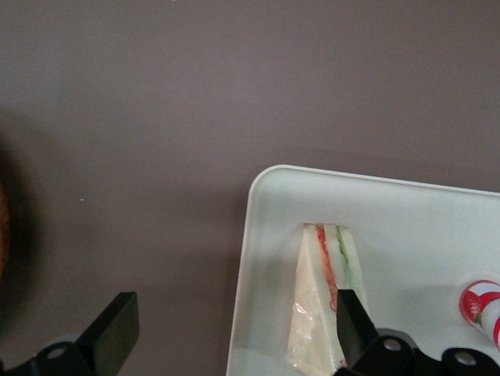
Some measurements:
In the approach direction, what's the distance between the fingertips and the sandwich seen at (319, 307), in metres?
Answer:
0.112 m.
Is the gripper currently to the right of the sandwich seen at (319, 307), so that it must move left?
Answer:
Nope.
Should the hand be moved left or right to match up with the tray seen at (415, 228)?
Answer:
Right.
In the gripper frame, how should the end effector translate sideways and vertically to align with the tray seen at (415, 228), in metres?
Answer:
0.170 m to the right, 0.034 m down.
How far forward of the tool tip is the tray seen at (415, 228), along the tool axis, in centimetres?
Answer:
17.5 cm.
